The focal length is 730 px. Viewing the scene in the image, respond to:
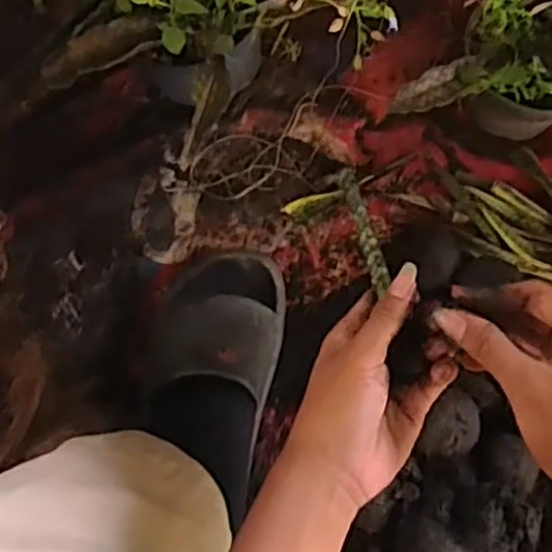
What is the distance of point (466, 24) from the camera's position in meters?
0.657

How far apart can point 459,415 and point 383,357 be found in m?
0.201

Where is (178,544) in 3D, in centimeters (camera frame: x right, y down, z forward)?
(-5.9, 16.4, 49.0)

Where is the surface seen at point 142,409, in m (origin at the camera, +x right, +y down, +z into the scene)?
(-0.109, 0.106, 0.635)

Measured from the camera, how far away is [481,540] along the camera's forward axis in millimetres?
560

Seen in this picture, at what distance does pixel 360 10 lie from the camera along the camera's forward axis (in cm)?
60.6

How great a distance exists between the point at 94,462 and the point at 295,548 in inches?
6.13

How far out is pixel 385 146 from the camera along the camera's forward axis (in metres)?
0.716

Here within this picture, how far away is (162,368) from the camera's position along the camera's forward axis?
2.003 ft

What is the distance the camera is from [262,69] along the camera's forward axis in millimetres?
746

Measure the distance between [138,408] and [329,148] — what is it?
302mm

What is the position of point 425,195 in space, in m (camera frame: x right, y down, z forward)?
(0.147, -0.082, 0.709)

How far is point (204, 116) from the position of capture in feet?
1.928

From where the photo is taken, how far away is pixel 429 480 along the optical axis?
58.9cm

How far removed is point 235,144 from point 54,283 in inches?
8.48

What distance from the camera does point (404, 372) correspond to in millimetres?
425
